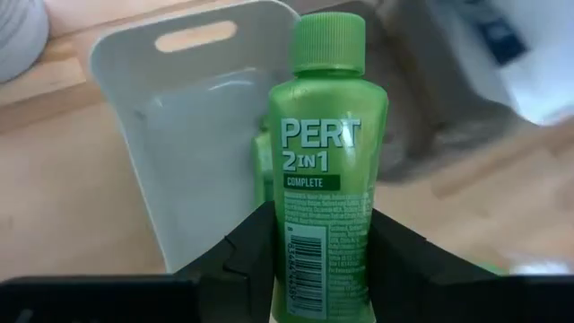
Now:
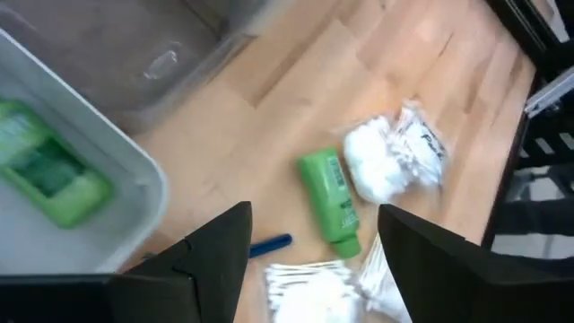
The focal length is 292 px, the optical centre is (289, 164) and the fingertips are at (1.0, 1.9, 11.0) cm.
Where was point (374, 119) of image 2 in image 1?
[554, 263]
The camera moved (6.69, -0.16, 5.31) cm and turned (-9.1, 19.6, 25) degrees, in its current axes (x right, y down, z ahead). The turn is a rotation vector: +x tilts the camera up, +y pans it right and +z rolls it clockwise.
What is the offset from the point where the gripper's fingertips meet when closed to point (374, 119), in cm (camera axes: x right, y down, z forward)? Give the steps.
Match in image 1: (554, 263)
Lens distortion: small
Without the rotation = (554, 263) rotated by (9.1, -19.6, -25) degrees = (415, 124)
Shift in x = 415 - 374 = 41 px
Pixels from centre = 415 - 289 = 126 px
Depth = (focal length · move right - pixels from centre · move ahead) / shift = (292 · 6.69 - 126 · 5.31) / 41 = (1953.48 - 669.06) / 41 = 1284.42 / 41 = 31.3 cm
Right of the camera = (x - centre x) · depth / focal length = (374 - 289) · 31.3 / 292 = 9.1 cm
Down from the camera = (y - centre y) · depth / focal length = (119 - 164) · 31.3 / 292 = -4.8 cm
Offset = (right, down, depth) - fingertips = (9.1, -4.8, 31.3) - (1.0, 1.9, 11.0) = (8.1, -6.7, 20.3) cm
If I closed now, would that point be between the fingertips? no
